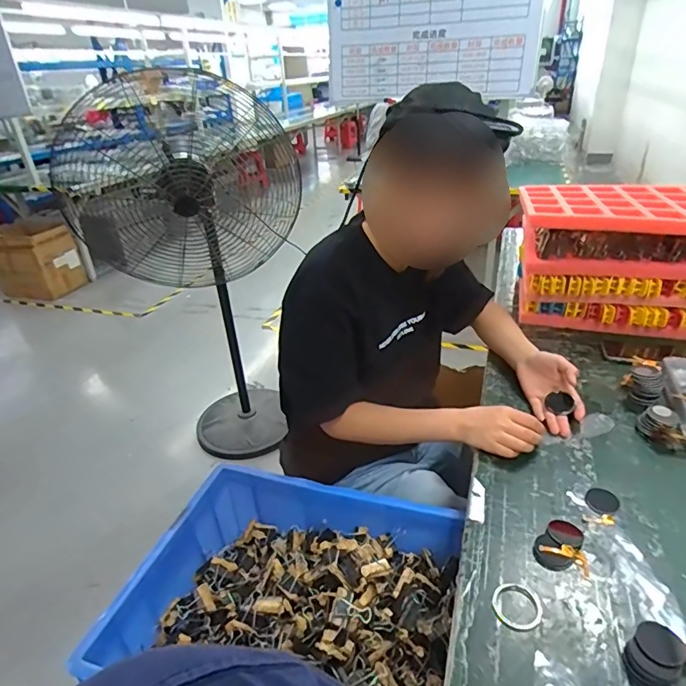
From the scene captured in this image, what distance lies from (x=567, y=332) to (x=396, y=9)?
5.524ft

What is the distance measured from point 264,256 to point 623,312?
119.8 cm

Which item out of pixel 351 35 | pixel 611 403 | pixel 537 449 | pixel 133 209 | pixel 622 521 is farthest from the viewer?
pixel 351 35

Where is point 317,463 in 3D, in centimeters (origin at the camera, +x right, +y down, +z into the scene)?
(-5.3, 24.7, 97.2)

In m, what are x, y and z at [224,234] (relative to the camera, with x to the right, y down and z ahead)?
(-0.399, -0.365, 1.596)

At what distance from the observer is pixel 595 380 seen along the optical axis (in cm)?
87.2

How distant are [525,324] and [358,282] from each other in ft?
1.544

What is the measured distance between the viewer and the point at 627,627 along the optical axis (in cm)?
48.4

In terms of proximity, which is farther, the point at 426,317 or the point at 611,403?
the point at 426,317

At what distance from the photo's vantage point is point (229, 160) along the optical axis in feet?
4.737

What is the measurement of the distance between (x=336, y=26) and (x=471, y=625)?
7.527 ft

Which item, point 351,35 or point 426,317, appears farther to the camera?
point 351,35

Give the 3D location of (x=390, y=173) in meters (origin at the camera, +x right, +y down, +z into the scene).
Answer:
(0.071, -0.253, 0.706)

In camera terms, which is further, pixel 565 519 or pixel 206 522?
pixel 206 522

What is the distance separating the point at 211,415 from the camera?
208.9 centimetres

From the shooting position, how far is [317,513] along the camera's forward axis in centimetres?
78.0

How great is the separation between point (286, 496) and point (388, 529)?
18.0 centimetres

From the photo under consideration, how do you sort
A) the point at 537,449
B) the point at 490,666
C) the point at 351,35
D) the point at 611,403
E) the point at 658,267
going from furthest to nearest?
1. the point at 351,35
2. the point at 658,267
3. the point at 611,403
4. the point at 537,449
5. the point at 490,666

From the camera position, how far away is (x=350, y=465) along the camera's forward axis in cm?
96.2

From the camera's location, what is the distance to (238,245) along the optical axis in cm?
167.5

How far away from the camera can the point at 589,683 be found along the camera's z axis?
1.464 feet

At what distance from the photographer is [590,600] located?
20.22 inches

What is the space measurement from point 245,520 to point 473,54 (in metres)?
2.029
